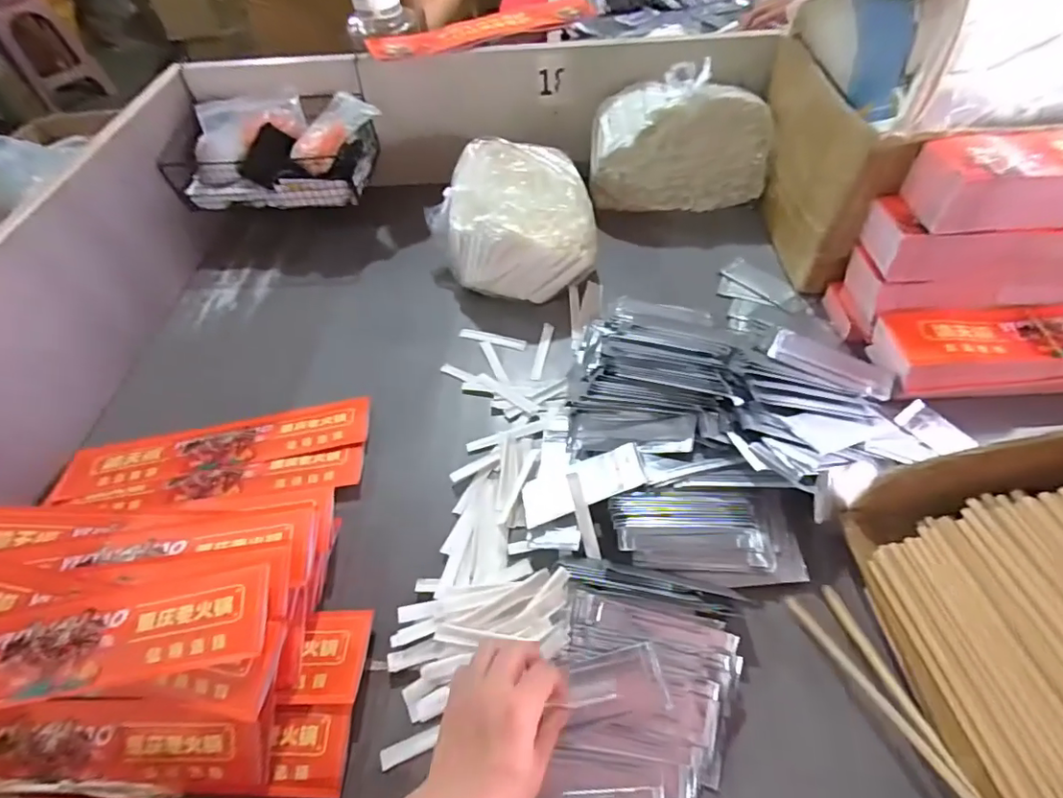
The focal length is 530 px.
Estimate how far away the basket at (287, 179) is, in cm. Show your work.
Endpoints: (194, 157), (379, 147)
Physical size ≈ 27.7 cm
Size in the image = √((379 - 194)² + (157 - 147)²) = 185 px
Distance from the camera = focal length × physical size / size in the image = 530 × 27.7 / 185 = 79.4 cm
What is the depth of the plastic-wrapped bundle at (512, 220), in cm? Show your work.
Endpoints: (426, 220), (596, 221)
Physical size ≈ 23.9 cm
Size in the image = √((596 - 426)² + (221 - 220)²) = 170 px
Distance from the camera = focal length × physical size / size in the image = 530 × 23.9 / 170 = 74.5 cm
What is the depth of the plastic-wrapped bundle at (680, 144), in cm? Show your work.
Endpoints: (591, 134), (772, 134)
Physical size ≈ 27.0 cm
Size in the image = 772 - 591 = 181 px
Distance from the camera = focal length × physical size / size in the image = 530 × 27.0 / 181 = 79.1 cm
